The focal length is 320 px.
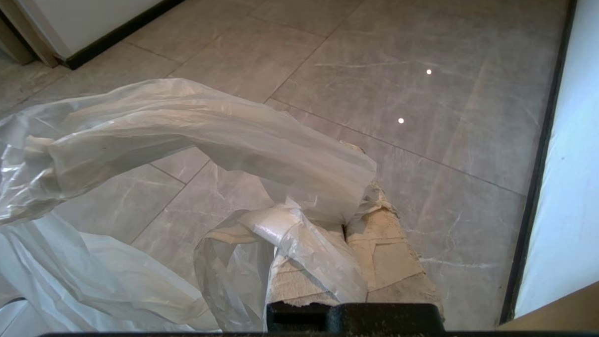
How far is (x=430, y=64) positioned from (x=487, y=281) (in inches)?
31.69

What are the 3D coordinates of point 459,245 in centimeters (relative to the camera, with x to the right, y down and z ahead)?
(38.2, 18.4, 75.8)

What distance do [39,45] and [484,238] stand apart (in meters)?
1.639

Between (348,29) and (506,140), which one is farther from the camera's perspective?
(348,29)

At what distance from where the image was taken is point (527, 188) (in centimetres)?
84.7

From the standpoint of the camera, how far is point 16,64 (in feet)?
4.328

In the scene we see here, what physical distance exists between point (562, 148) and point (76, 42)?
1656 mm

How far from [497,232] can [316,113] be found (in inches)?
24.27

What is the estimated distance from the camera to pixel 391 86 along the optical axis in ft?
3.666

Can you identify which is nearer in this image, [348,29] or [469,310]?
[469,310]

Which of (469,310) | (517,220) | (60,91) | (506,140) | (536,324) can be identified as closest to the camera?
(536,324)

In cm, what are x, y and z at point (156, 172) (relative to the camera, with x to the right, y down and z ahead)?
(-41.5, 1.2, 93.7)

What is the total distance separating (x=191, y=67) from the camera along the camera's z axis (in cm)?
124.2

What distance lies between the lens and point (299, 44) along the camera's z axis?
130.2cm

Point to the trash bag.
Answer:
(185, 138)

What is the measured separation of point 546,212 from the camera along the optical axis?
2.313ft

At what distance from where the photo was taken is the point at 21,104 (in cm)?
116.1

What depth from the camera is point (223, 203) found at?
861mm
